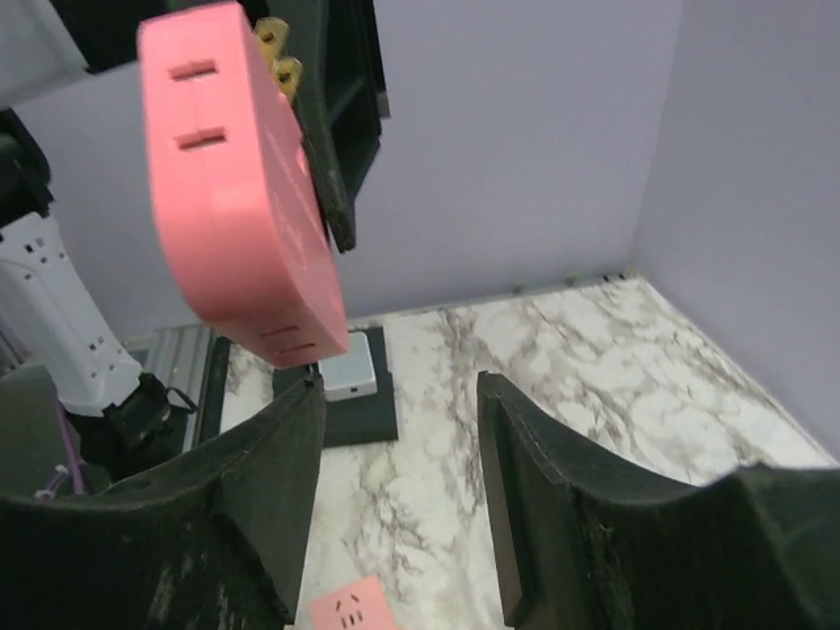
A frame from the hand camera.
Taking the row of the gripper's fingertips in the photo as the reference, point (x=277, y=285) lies above it.
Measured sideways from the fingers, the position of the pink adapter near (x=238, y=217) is 0.7 inches left.
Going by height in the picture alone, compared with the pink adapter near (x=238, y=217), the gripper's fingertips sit lower.
